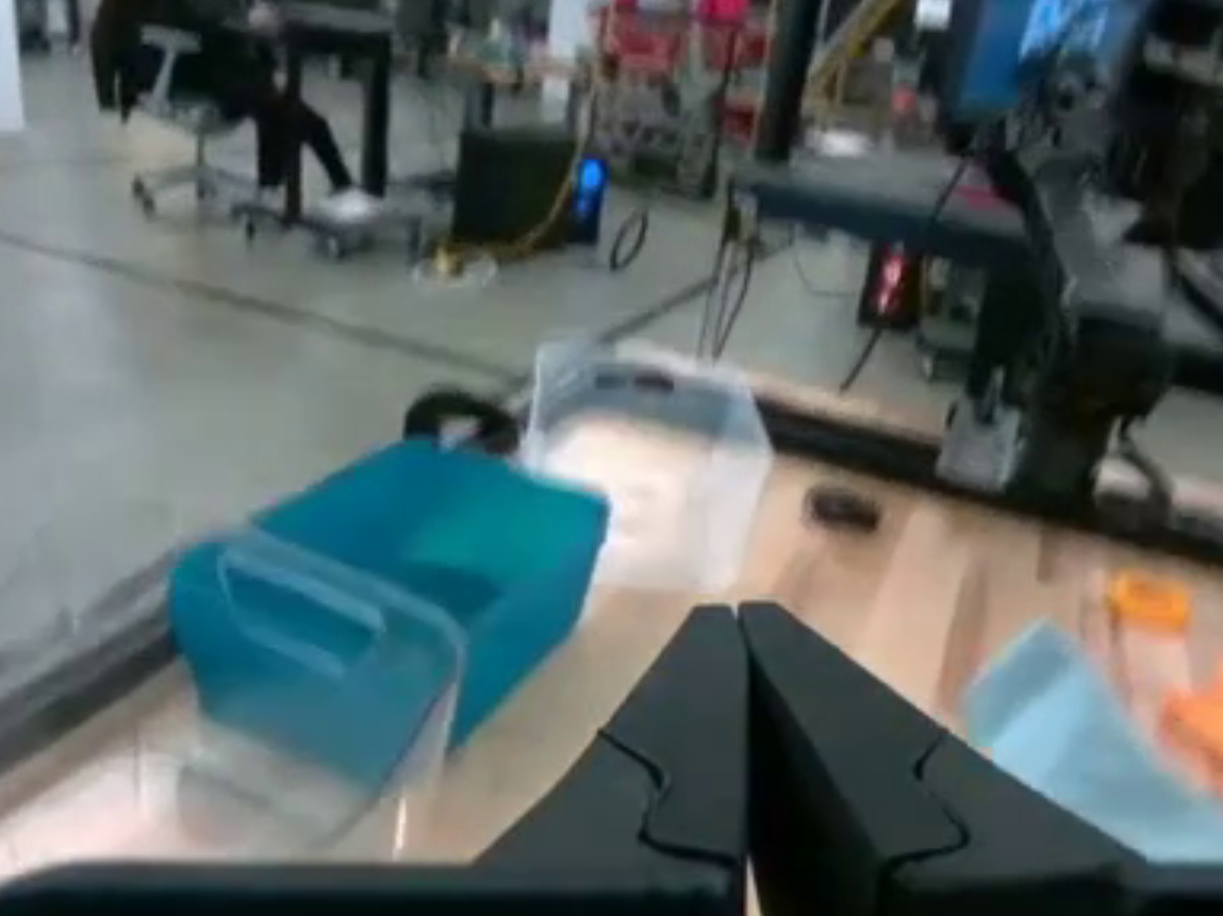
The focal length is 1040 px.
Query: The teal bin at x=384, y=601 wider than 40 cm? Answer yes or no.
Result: No.
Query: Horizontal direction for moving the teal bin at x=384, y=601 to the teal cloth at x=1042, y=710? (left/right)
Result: right
